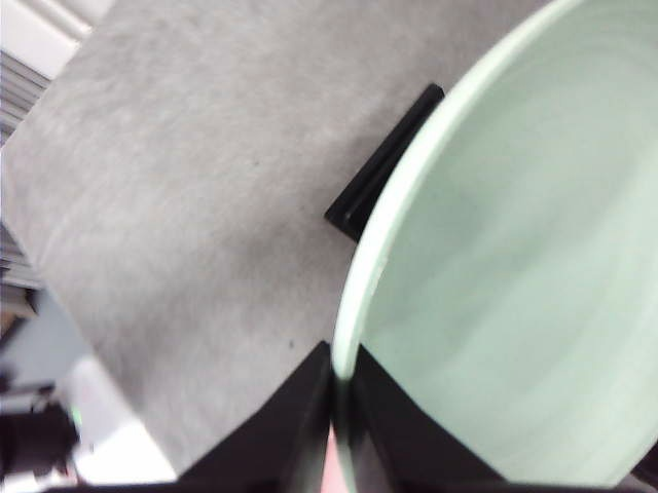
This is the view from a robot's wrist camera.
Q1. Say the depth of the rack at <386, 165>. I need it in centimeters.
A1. 31.2 centimeters

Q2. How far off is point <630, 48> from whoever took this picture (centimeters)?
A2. 13.9 centimeters

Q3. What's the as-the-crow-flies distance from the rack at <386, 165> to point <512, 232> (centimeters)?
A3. 15.9 centimeters

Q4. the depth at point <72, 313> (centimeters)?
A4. 49.0 centimeters

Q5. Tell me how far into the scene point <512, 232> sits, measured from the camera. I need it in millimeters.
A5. 163 millimeters

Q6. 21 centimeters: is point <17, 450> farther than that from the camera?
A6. Yep

